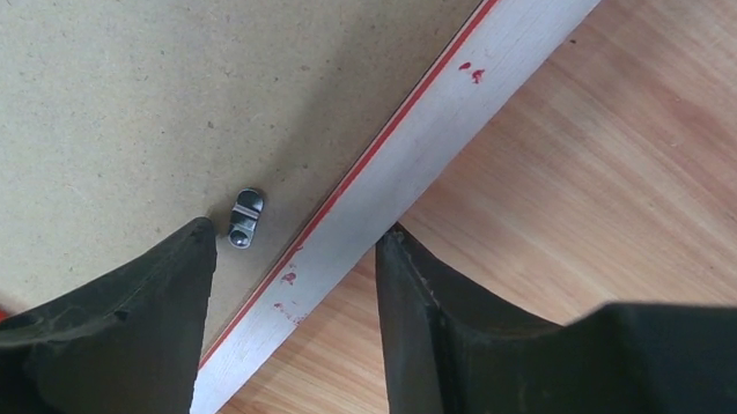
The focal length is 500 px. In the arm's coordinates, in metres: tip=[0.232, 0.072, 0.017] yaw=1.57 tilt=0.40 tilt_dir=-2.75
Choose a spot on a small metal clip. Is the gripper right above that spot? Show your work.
Small metal clip: pixel (245, 216)
Where the gripper would land: (288, 229)
Gap right in the image: about -0.012 m
Gap up in the image: about 0.006 m
Image right, in the arm's axes = (cos(yaw), sin(yaw)) = (cos(1.57), sin(1.57)) = (0.001, 1.000)
Image up, in the arm's axes = (-sin(yaw), cos(yaw)) = (-1.000, 0.001)
Move = gap right * image right + gap up * image up = -0.012 * (0.001, 1.000) + 0.006 * (-1.000, 0.001) = (-0.006, -0.012) m
New position = tip + move = (0.232, 0.072) + (-0.006, -0.012) = (0.226, 0.060) m
Length of the move = sqrt((-0.006)^2 + (-0.012)^2) = 0.013 m
Lined up (within 0.02 m)? 0.013 < 0.02, so yes
